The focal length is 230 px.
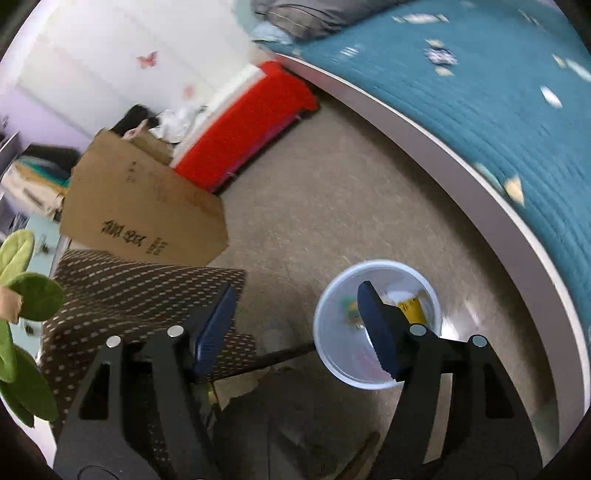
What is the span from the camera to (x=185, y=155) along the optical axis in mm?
1054

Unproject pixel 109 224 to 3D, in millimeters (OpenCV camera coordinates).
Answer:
(-824, -13, 752)

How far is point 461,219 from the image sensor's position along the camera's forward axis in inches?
21.99

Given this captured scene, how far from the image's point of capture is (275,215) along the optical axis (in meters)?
1.01

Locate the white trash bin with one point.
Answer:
(332, 351)

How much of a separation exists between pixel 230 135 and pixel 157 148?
41.0 centimetres

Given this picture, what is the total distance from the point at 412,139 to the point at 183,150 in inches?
43.26

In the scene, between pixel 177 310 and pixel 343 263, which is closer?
pixel 177 310

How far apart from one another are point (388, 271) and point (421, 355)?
1.293 feet

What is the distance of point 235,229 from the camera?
113.7 centimetres

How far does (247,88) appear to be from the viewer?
0.94m

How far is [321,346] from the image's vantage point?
0.41 meters

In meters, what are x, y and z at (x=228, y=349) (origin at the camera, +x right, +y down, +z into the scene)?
(-0.091, 0.163, 0.263)

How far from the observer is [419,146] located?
35.6cm

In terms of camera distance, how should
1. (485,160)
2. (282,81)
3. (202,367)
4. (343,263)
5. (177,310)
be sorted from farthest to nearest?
(282,81), (343,263), (177,310), (485,160), (202,367)

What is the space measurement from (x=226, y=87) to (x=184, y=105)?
0.32 m

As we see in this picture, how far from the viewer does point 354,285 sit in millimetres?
486

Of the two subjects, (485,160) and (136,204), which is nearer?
(485,160)
